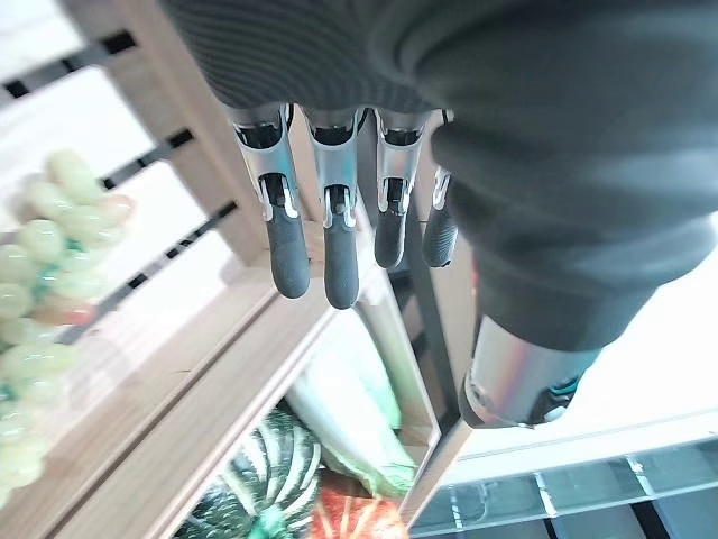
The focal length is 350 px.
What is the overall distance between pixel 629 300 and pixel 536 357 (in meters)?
0.02

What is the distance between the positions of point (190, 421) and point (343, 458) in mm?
222

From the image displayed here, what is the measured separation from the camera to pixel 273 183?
12.2 centimetres

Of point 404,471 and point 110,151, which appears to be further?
point 404,471

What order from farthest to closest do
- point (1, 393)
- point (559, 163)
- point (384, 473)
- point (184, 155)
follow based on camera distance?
point (384, 473) > point (184, 155) > point (1, 393) > point (559, 163)

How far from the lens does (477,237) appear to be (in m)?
0.06

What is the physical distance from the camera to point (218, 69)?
66 millimetres

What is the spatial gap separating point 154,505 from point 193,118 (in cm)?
29.9

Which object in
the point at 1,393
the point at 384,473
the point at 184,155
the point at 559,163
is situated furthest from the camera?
the point at 384,473

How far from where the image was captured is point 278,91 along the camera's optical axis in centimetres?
7.0

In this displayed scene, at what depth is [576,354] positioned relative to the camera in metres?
0.07

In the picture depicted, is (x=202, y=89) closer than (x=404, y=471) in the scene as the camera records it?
Yes

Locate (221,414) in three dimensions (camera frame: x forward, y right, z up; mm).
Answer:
(268, -110, -95)

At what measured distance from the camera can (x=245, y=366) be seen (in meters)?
0.29

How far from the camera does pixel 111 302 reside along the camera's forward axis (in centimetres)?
29.1

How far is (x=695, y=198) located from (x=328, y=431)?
0.40 metres

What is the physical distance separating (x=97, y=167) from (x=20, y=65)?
0.07 meters

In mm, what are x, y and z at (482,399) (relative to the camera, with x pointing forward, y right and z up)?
(90, 30, -28)

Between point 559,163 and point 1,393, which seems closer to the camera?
point 559,163

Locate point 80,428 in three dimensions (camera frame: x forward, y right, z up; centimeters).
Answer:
(28.6, -23.3, -11.3)

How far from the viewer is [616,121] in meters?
0.04

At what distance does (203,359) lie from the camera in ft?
1.01

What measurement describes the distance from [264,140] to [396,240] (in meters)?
0.07
